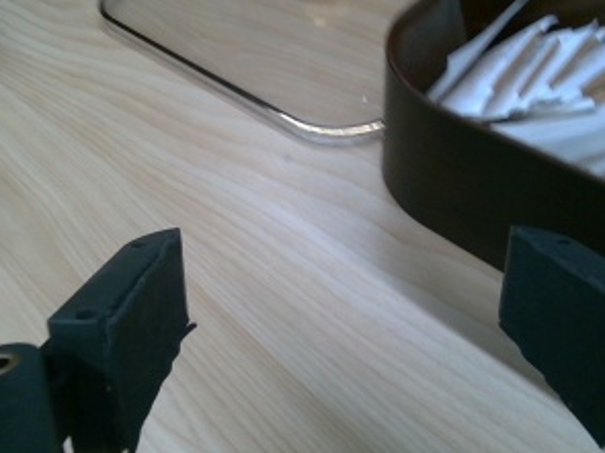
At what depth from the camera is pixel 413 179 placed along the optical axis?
0.560 feet

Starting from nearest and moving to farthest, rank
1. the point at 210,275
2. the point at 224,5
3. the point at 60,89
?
the point at 210,275 < the point at 60,89 < the point at 224,5

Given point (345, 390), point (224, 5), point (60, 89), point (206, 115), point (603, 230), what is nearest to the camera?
point (603, 230)

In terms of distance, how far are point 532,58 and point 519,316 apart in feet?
0.458

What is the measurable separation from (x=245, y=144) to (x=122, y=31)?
0.491 ft

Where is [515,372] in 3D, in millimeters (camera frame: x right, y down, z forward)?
(72, 49, 149)

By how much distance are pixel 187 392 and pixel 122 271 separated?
9.5 cm

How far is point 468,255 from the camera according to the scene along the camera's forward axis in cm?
17.6

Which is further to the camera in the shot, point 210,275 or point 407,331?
point 210,275

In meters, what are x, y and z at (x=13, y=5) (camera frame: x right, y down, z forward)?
(-0.222, -0.170, 0.339)

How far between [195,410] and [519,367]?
11.1 cm

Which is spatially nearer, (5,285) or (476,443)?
(476,443)

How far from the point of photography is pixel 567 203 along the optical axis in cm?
12.6

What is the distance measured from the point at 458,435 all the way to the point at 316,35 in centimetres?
23.0

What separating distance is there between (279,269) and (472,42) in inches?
4.94

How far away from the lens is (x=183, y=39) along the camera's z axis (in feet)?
0.935

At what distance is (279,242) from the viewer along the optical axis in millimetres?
189

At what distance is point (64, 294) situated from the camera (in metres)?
0.186

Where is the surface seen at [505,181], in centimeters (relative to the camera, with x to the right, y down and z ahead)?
(6.3, -1.4, 13.7)

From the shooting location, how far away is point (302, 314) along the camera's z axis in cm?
17.0

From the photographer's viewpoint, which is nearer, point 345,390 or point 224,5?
point 345,390

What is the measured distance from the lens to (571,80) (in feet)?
0.570

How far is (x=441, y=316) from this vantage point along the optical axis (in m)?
0.163
